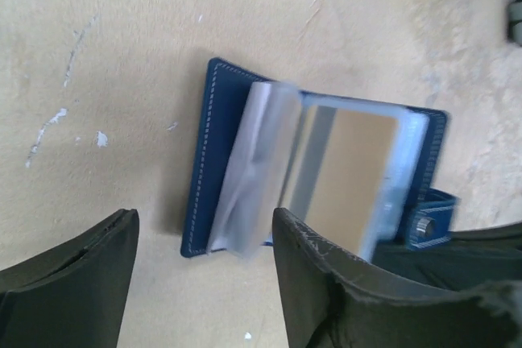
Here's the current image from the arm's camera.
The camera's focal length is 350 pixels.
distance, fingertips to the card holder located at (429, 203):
105 millimetres
